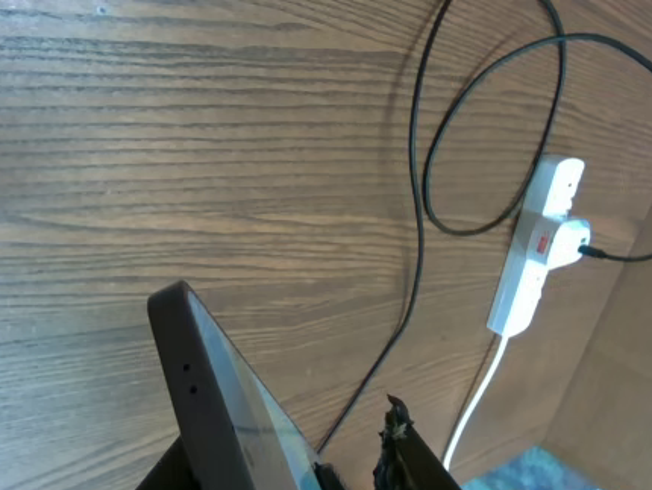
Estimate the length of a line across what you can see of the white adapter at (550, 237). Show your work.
Physical span ≈ 20.4 cm
Opposite edges: (523, 330), (575, 157)
Apparent span = sqrt((575 - 523)^2 + (330 - 157)^2) = 181 px
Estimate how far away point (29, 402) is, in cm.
29.1
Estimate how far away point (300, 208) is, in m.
0.35
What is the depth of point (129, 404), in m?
0.33
